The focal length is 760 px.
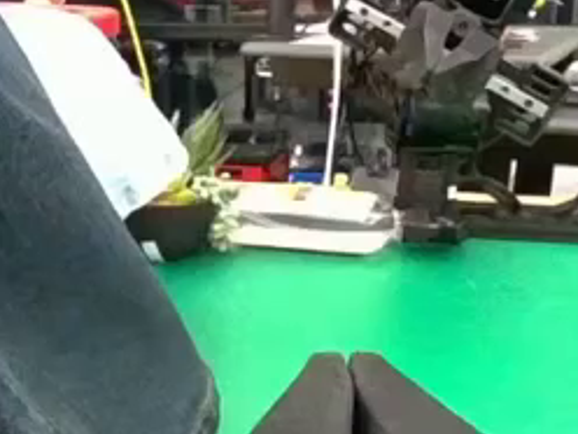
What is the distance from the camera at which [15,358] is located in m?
0.25

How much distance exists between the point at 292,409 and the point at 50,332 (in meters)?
0.20

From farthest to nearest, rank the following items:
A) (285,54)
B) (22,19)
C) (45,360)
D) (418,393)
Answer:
(285,54) → (22,19) → (45,360) → (418,393)

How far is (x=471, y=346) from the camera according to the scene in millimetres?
512

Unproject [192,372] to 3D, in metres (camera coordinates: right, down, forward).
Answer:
(-0.041, 0.066, 0.315)

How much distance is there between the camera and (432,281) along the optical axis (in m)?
0.62

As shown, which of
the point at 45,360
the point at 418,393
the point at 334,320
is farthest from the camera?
the point at 334,320

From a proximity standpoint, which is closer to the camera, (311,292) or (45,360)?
(45,360)

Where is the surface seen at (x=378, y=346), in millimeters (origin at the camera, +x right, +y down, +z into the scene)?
(60, 88, 508)

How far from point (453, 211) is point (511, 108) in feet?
0.51

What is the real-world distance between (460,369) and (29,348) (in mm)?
307

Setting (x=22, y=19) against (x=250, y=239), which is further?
(x=250, y=239)

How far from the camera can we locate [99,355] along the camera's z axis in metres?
0.28

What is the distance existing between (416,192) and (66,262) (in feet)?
1.66

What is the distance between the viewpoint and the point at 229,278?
61.5cm

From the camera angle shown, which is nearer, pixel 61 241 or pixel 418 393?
pixel 418 393

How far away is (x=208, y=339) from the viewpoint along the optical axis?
512 mm

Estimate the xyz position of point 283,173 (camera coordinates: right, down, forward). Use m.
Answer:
(-0.008, -0.048, 0.876)

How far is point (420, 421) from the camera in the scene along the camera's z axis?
3.27 inches

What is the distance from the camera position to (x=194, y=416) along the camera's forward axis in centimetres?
31.0

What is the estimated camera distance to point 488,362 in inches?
19.31

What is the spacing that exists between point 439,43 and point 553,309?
8.50 inches

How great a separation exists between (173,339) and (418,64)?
1.069ft
